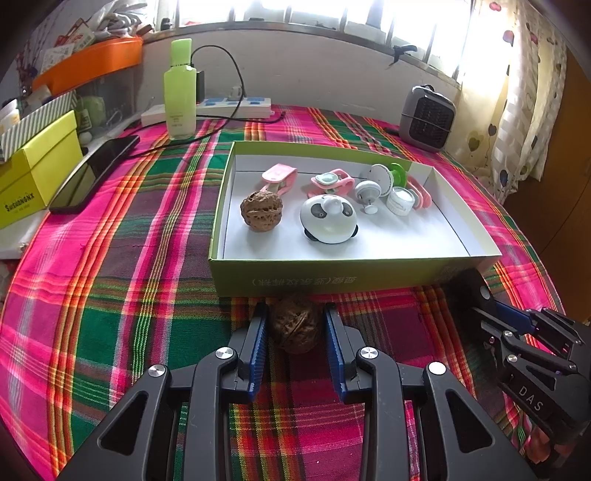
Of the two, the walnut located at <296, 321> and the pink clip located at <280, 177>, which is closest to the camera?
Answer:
The walnut
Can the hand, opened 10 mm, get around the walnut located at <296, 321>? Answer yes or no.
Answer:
No
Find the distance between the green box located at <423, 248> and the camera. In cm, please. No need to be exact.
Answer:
19 cm
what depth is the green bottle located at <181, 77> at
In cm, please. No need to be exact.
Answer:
21 cm
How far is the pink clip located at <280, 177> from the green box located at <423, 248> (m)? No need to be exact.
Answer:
0.14 m
